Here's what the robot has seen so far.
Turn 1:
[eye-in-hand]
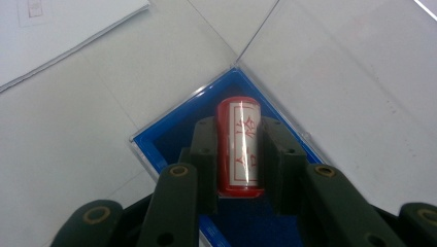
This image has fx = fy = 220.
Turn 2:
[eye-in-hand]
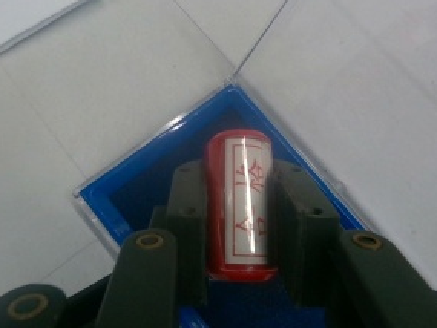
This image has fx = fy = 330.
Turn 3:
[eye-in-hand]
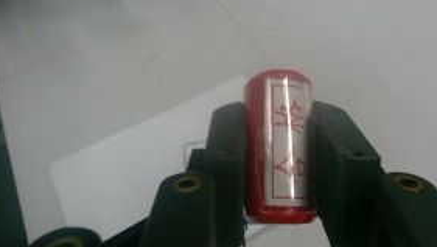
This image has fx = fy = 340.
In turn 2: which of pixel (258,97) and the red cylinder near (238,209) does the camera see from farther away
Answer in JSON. {"answer": "pixel (258,97)"}
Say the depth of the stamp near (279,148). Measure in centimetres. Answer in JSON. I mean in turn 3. {"answer_cm": 9.2}
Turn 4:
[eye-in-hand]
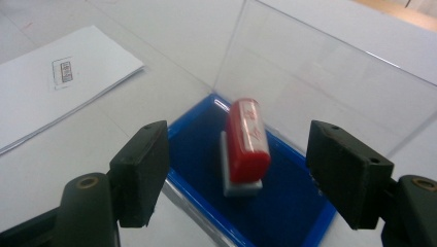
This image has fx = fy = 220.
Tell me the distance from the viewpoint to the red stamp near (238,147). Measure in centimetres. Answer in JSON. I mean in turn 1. {"answer_cm": 9.4}
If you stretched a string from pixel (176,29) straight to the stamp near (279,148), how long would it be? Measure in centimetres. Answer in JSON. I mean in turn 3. {"answer_cm": 23.2}
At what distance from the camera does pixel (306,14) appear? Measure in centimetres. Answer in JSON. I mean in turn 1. {"answer_cm": 19.0}
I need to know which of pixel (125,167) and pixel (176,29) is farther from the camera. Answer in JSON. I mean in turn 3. {"answer": "pixel (176,29)"}
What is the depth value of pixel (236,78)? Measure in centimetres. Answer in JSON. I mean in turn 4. {"answer_cm": 23.9}
